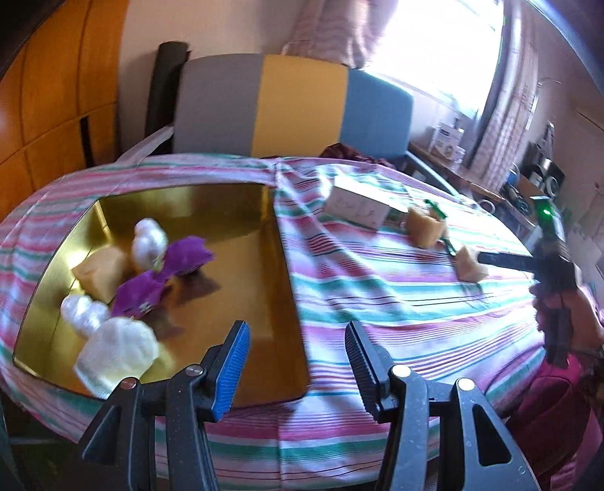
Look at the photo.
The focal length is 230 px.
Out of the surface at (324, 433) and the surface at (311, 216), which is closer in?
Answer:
the surface at (324, 433)
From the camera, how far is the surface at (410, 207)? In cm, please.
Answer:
37.8 cm
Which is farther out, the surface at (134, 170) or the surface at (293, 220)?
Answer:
the surface at (134, 170)
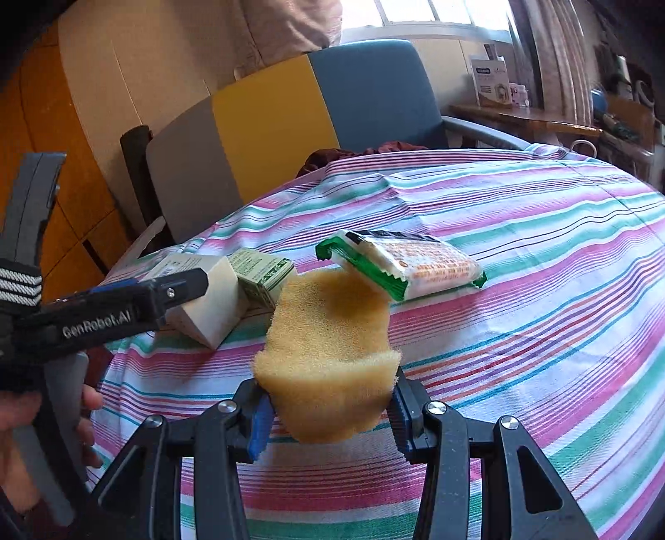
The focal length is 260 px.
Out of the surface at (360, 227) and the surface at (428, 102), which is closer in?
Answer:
the surface at (360, 227)
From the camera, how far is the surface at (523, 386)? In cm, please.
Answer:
9.6 cm
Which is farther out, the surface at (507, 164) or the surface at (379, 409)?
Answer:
the surface at (507, 164)
